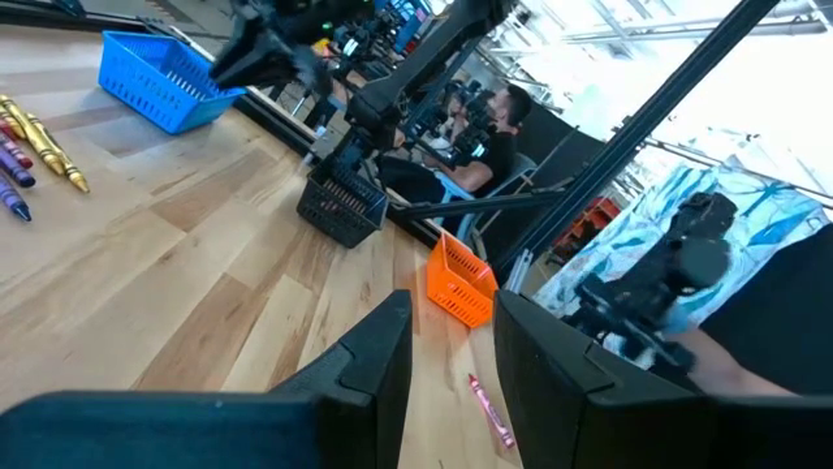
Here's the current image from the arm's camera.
how far to the pink crayon seen at [484, 403] from gripper tips in each direction
Use centimeters. No need to be exact. Use signs: + is right and up and forward.
6, -29, 30
how far r the fingers from the black basket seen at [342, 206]
Use centimeters. No need to be exact.
44
How far to the side of the end effector does the yellow crayon seen at [76, 177] lie (centimeters)? No need to be exact. Count right as positive.
-28
